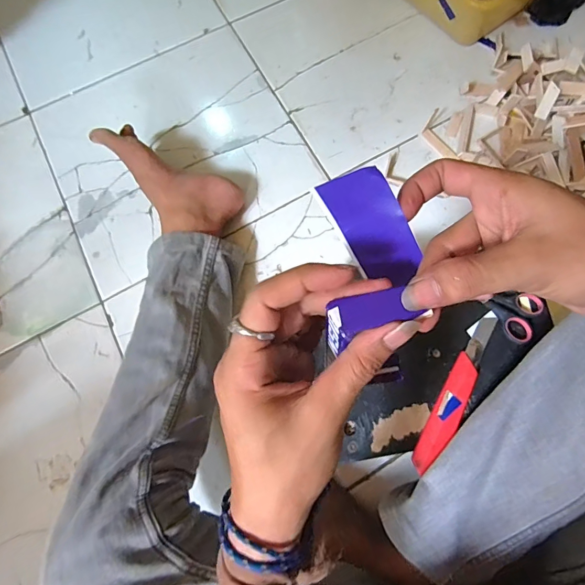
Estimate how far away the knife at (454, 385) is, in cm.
42.8
